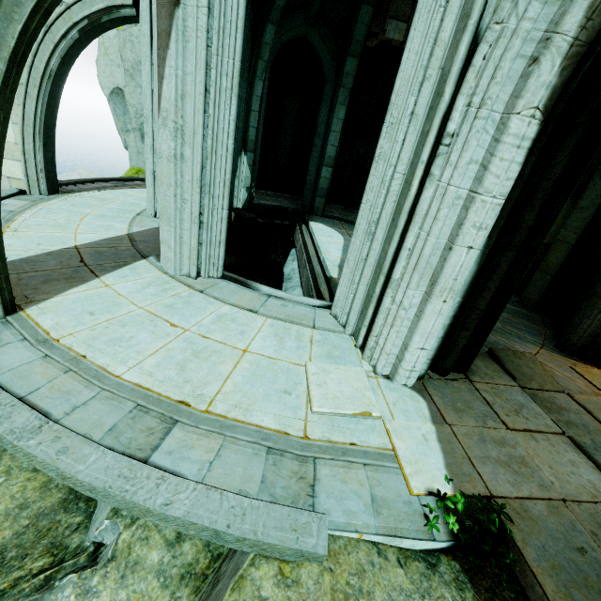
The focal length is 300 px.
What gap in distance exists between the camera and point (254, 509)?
2.20 metres

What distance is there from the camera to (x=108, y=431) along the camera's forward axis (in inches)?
102

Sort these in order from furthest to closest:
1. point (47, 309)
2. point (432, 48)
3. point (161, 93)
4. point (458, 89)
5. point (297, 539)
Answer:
1. point (161, 93)
2. point (47, 309)
3. point (432, 48)
4. point (458, 89)
5. point (297, 539)

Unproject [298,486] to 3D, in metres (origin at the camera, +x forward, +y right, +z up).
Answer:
(2.50, -0.02, -1.55)

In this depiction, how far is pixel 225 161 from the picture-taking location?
470 cm

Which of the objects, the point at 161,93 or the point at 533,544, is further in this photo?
the point at 161,93

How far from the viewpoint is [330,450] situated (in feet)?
9.40

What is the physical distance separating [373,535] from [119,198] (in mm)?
10176

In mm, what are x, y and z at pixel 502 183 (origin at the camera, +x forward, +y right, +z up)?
(2773, 1868, 1079)

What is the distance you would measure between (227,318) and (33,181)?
724 cm

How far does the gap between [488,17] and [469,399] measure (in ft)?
13.4

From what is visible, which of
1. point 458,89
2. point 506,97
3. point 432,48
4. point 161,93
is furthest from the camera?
point 161,93

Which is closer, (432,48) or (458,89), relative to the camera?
(458,89)

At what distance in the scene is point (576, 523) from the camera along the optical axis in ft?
8.69

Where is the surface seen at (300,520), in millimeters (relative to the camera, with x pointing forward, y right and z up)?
(2191, 3, -1606)

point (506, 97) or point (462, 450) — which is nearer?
point (506, 97)

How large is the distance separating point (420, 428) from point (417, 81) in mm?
3929

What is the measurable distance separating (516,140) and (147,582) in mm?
4665

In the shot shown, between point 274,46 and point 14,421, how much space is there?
1152 cm

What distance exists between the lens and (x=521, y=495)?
2811 millimetres

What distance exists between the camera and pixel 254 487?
2.42m

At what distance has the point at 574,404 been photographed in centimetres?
430

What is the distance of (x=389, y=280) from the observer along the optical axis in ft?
12.9
